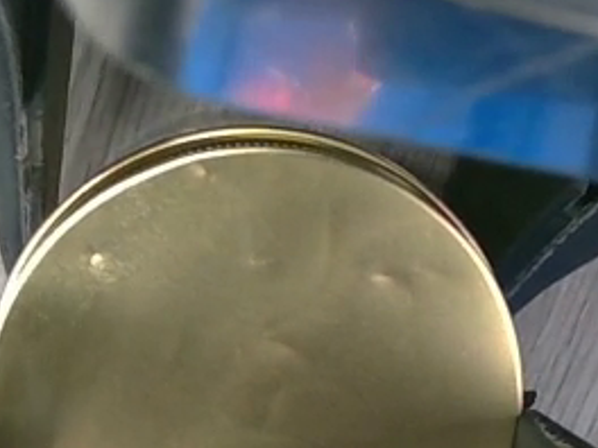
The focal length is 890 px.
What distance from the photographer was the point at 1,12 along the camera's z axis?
100 mm

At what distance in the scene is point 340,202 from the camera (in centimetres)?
12.7

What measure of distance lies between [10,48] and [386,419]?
0.243 ft

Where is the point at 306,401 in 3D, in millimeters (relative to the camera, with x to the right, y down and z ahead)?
(1, 27, 131)

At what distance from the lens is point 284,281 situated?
128mm

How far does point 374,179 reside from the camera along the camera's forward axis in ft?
0.417

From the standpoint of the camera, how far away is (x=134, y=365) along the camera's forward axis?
12.8 cm

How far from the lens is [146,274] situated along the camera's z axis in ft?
0.413

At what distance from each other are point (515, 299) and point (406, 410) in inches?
1.53

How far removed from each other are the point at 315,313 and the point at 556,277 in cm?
5.0

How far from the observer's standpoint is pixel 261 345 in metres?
0.129

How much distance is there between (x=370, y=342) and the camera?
0.429 feet

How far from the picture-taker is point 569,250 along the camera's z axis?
0.147 meters

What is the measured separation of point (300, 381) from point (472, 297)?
2.8 centimetres

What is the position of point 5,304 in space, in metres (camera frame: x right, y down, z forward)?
(-0.042, 0.012, 0.126)

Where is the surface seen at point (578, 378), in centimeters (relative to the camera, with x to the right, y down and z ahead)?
(6.5, 3.6, 20.4)

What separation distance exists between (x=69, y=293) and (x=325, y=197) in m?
0.039
